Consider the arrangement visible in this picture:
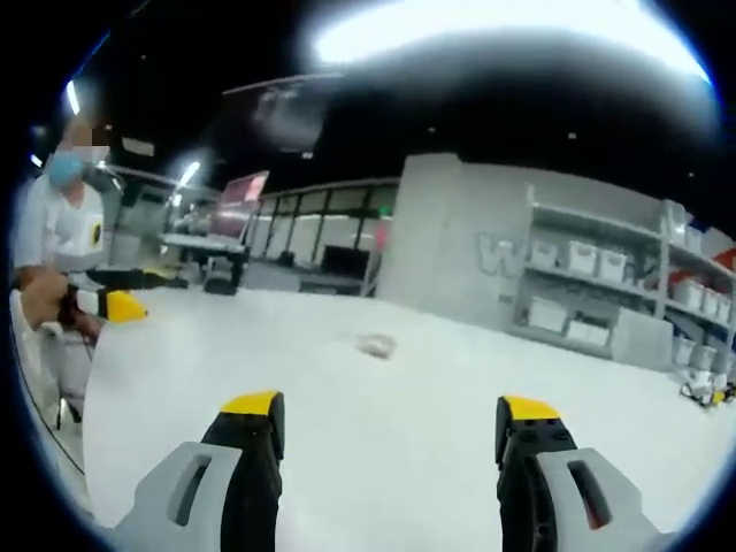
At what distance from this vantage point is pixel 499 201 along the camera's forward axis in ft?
8.641

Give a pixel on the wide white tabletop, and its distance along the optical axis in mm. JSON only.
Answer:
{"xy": [380, 460], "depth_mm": 158}

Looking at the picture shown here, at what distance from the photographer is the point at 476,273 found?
2.702 m

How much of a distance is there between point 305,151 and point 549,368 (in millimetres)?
900

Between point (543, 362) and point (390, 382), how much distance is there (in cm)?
51.3

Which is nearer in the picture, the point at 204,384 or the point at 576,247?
the point at 204,384

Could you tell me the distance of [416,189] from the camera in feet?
9.745

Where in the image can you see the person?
(55,244)

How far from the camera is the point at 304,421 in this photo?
0.188m

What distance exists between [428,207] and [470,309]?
134.1 cm

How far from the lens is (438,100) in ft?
6.525

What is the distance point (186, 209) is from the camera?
10.914 feet

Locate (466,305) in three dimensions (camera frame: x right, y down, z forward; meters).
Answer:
(0.956, 0.216, 2.706)

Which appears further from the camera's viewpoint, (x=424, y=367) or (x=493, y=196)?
(x=493, y=196)

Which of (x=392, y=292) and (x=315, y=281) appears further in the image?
(x=392, y=292)

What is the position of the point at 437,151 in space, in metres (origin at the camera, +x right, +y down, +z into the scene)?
(0.743, -1.862, 2.932)

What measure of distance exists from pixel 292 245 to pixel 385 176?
237.4 cm

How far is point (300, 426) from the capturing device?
18.0 cm

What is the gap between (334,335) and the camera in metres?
0.481
